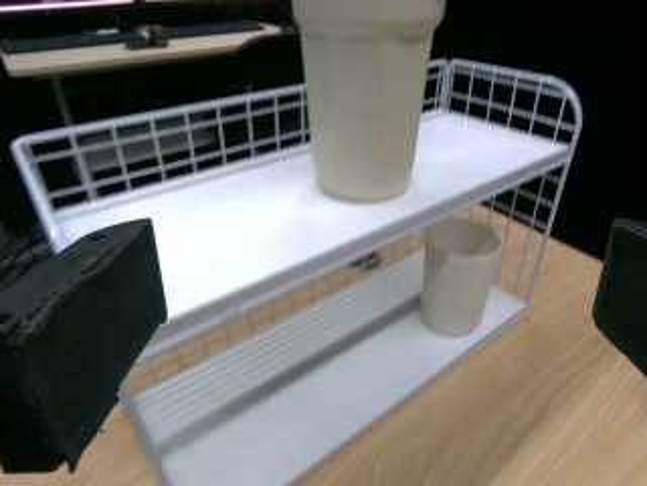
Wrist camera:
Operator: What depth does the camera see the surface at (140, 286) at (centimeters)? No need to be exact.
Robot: 8 centimeters, roughly.
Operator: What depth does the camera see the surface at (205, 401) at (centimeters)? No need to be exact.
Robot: 40 centimeters, roughly.
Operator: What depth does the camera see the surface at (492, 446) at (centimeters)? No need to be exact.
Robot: 37 centimeters, roughly.
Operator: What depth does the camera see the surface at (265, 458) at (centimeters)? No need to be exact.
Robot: 35 centimeters, roughly.
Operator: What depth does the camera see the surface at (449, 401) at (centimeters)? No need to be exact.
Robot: 40 centimeters, roughly.
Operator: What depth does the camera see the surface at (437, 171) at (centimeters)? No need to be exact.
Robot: 34 centimeters, roughly.
